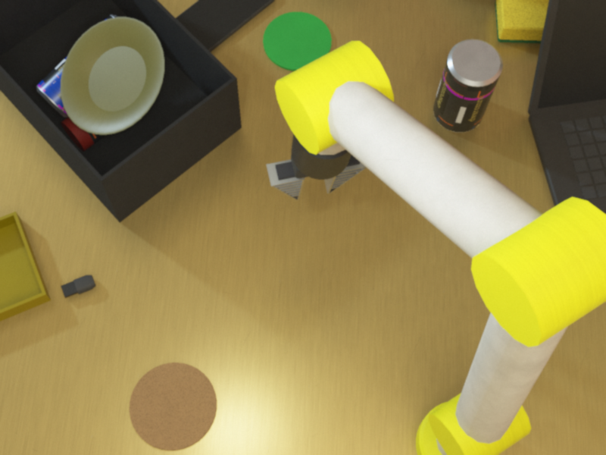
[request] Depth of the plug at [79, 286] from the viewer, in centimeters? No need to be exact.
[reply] 106 cm.
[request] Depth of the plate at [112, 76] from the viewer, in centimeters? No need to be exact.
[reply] 107 cm.
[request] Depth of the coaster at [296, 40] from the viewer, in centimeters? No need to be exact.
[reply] 121 cm.
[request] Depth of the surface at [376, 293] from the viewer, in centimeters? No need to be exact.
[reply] 108 cm.
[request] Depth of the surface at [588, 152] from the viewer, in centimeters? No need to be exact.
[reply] 114 cm.
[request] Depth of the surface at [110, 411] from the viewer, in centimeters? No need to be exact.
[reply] 102 cm.
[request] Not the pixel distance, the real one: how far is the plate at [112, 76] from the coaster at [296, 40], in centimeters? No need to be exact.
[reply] 27 cm.
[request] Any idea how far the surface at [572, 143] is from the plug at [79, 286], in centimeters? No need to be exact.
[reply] 64 cm.
